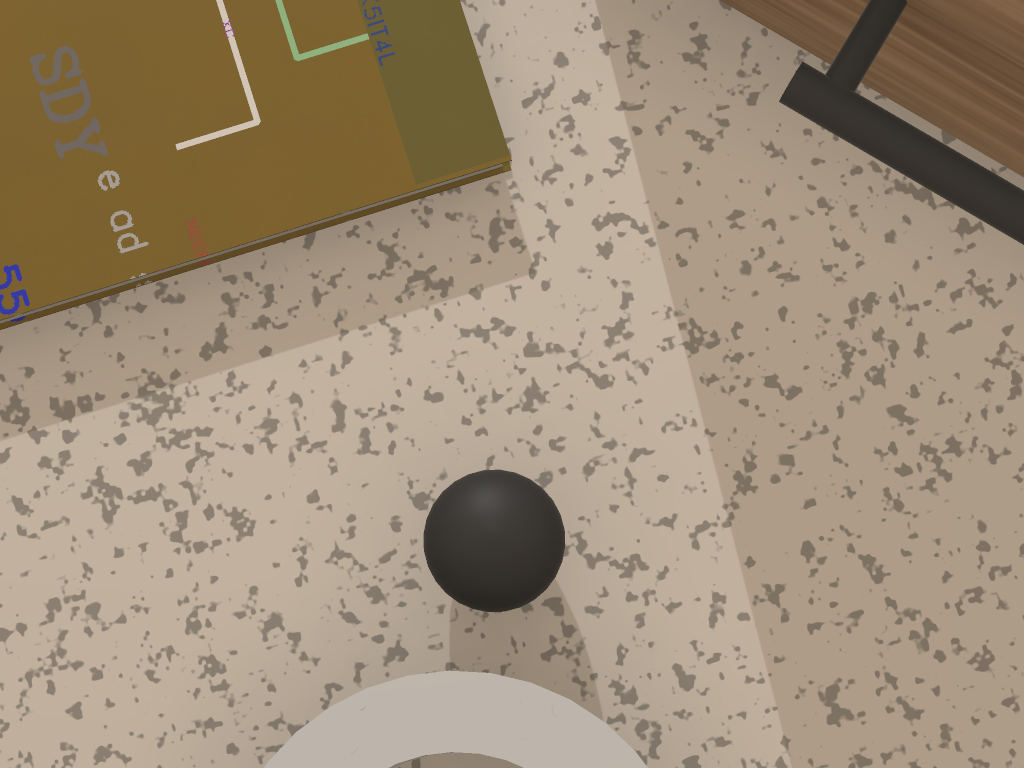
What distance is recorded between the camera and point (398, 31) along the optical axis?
74.1cm

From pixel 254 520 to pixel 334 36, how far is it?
127 millimetres

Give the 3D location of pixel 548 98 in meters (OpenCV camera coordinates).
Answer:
(0.010, -0.075, 0.752)

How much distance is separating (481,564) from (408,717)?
4.4cm

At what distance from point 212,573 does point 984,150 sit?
22.8 centimetres

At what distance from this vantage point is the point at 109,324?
2.440ft

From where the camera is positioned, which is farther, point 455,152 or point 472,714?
point 455,152

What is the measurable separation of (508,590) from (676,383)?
0.08 metres

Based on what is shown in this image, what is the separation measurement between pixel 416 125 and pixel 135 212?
0.08 meters

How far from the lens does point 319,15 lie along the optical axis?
0.74 m

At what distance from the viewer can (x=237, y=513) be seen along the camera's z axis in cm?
73.8

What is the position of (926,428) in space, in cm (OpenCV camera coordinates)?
(10.8, 1.2, 74.1)

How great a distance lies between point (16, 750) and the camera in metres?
0.73

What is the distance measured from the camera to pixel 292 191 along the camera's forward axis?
2.413 ft

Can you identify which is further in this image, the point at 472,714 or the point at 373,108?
the point at 373,108

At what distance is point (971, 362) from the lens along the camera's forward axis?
0.74m

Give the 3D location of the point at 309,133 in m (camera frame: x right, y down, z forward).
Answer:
(-0.052, -0.065, 0.737)

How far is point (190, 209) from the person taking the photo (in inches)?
28.92

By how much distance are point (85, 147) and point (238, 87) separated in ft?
0.14

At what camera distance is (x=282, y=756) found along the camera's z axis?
2.237ft
